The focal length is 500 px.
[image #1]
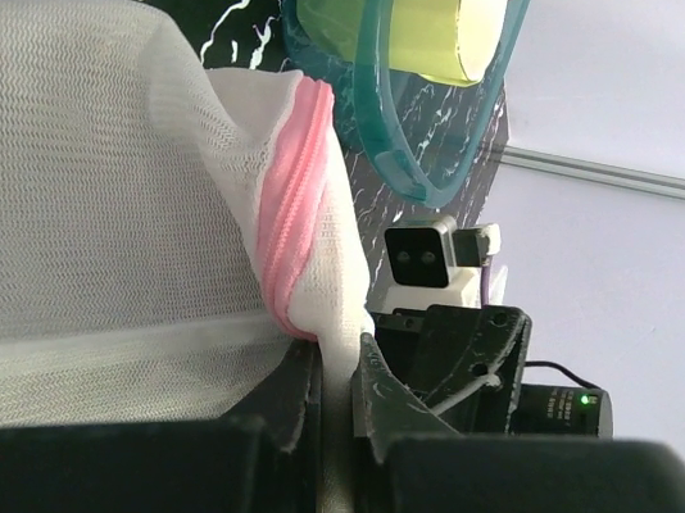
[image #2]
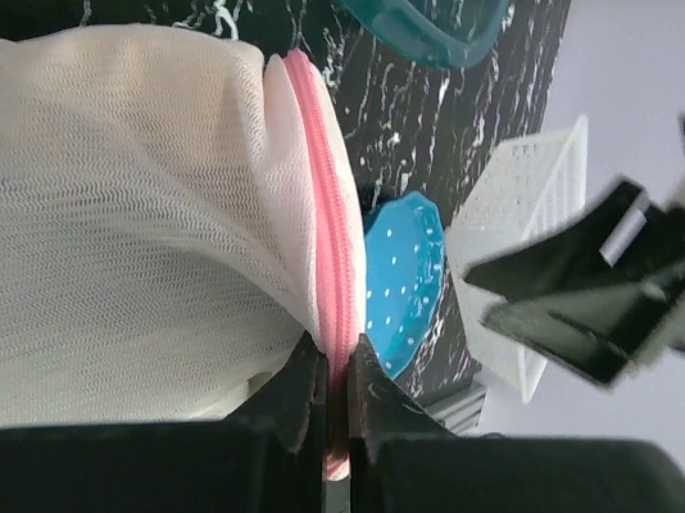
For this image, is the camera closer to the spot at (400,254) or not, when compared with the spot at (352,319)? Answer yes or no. no
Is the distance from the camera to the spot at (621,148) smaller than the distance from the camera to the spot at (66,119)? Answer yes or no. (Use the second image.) no
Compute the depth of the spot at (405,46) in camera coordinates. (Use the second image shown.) 31.2 cm
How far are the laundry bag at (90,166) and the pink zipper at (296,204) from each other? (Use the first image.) 6.5 cm
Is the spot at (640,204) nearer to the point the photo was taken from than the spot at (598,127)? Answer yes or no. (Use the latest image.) yes
